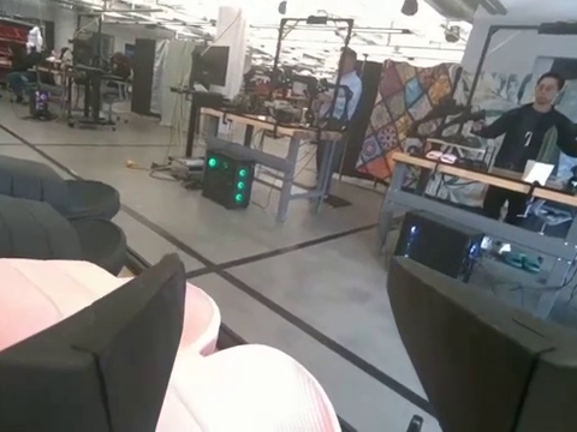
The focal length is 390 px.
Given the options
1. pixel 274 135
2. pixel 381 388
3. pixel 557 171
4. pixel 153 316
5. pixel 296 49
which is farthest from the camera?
pixel 296 49

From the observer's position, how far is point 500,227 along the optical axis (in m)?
2.73

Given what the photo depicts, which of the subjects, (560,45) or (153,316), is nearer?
(153,316)

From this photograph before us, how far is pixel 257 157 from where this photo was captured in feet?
11.69

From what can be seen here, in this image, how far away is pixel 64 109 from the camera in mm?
4870

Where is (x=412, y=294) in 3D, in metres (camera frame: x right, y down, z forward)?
(0.030, 0.019, 0.097)

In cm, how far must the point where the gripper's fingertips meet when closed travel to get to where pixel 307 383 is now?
9.2

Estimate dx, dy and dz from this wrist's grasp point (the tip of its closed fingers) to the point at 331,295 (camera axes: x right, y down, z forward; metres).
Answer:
(0.257, 0.477, 2.360)

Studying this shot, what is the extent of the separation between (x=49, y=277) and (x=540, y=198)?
2889mm

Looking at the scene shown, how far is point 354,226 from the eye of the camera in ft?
12.56

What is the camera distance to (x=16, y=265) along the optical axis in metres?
0.17

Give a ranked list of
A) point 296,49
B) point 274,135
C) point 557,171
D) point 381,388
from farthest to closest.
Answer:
point 296,49 > point 274,135 > point 557,171 > point 381,388

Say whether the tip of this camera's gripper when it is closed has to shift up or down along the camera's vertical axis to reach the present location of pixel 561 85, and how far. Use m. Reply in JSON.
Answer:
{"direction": "up", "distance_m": 0.890}

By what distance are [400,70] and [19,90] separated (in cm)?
492.2

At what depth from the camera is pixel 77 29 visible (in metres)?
4.64

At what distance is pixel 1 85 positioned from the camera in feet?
15.62

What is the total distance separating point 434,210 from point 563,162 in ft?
2.76

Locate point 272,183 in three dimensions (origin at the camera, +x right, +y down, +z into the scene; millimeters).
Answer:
(-166, -321, 3813)

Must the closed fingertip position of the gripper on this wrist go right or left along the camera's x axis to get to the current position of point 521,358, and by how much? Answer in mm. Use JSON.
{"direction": "right", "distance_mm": 37}

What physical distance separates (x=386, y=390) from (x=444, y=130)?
81.74 inches

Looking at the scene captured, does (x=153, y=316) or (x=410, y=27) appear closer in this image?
(x=153, y=316)

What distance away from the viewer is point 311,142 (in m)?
3.60

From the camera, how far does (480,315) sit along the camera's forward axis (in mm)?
76

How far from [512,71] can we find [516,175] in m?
1.02

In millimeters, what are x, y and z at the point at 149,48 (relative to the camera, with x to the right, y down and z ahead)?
(-1749, -2111, 4769)

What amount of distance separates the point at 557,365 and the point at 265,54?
177.47 inches

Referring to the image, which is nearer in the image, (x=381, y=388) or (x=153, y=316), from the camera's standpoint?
(x=153, y=316)
